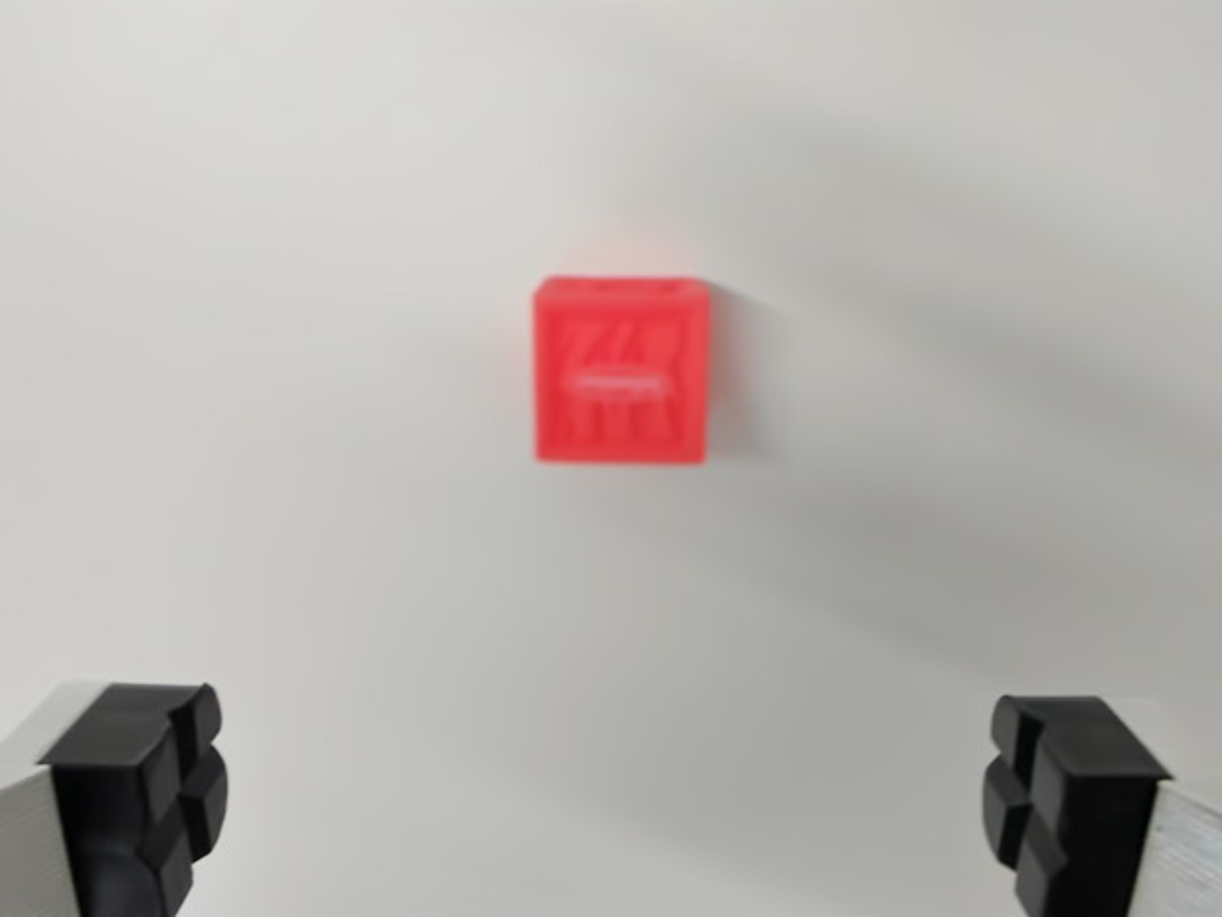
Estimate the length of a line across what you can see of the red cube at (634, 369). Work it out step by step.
Real span: about 5.1 cm
Edges: (537, 369), (705, 369)
Apparent span = 705 - 537 = 168 px
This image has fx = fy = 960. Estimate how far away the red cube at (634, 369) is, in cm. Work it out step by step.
Depth = focal length * real span / apparent span = 960 * 5.1 / 168 = 29.1 cm
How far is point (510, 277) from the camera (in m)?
0.338
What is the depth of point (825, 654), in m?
0.377
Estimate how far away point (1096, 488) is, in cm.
35.8
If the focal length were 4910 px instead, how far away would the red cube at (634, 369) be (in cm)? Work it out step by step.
Depth = focal length * real span / apparent span = 4910 * 5.1 / 168 = 149.1 cm
